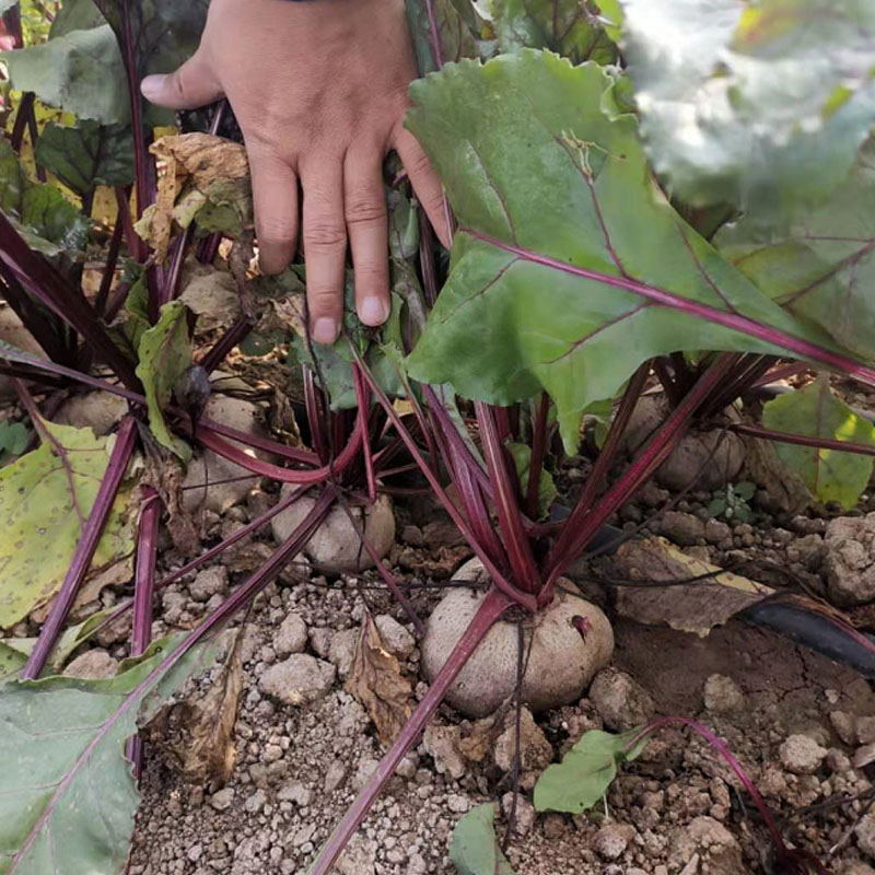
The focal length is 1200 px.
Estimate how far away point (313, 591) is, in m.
0.581
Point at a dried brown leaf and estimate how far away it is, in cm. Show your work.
Pixel: (683, 596)
Endpoints: (611, 571), (760, 599)
Apparent size = sqrt((760 - 611)**2 + (599 - 571)**2) = 152 px
Real size ~ 7.1 cm
Distance = focal length * real size / apparent size = 1200 * 7.1 / 152 = 56.1 cm
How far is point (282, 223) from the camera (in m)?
0.508
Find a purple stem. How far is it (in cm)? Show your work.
Pixel: (143, 597)
Endpoints: (137, 779), (150, 486)
Apparent size = sqrt((150 - 137)**2 + (779 - 486)**2) = 293 px
Real size ~ 13.4 cm
Distance = focal length * real size / apparent size = 1200 * 13.4 / 293 = 54.9 cm
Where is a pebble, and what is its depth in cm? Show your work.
Pixel: (299, 679)
Endpoints: (258, 684), (336, 674)
Apparent size = sqrt((336 - 258)**2 + (684 - 674)**2) = 79 px
Real size ~ 3.5 cm
Distance = focal length * real size / apparent size = 1200 * 3.5 / 79 = 53.2 cm
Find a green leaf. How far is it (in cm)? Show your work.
Pixel: (561, 243)
Endpoints: (463, 62), (633, 371)
Apparent size = sqrt((633 - 463)**2 + (371 - 62)**2) = 353 px
Real size ~ 12.3 cm
Distance = focal length * real size / apparent size = 1200 * 12.3 / 353 = 41.8 cm
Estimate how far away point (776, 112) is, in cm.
30.7
